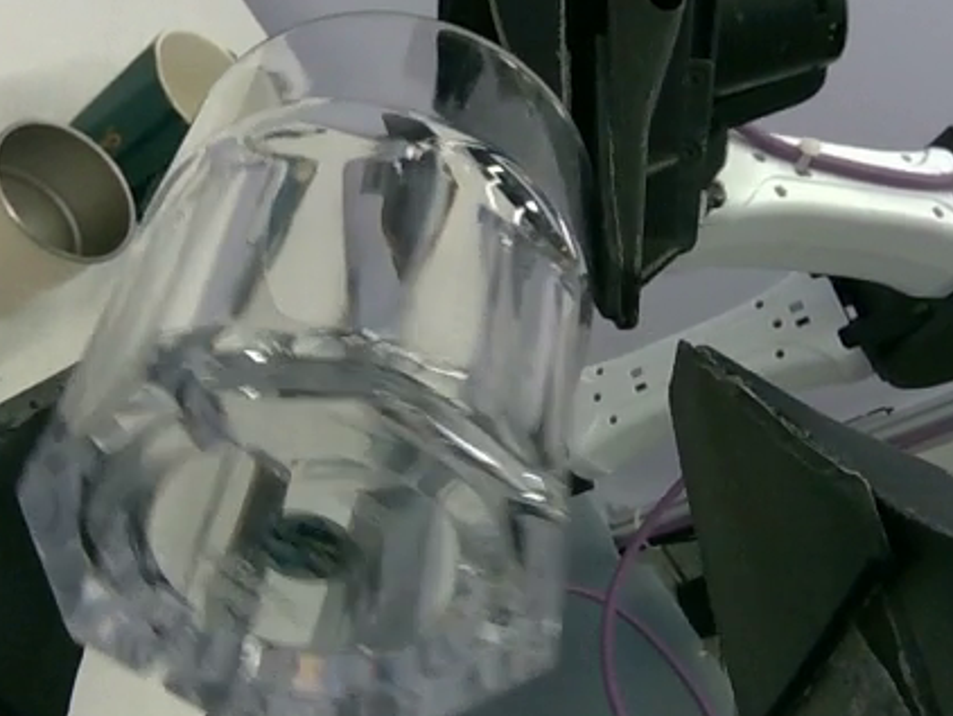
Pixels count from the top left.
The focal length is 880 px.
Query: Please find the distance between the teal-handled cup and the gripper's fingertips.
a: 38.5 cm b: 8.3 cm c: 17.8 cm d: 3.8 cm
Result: a
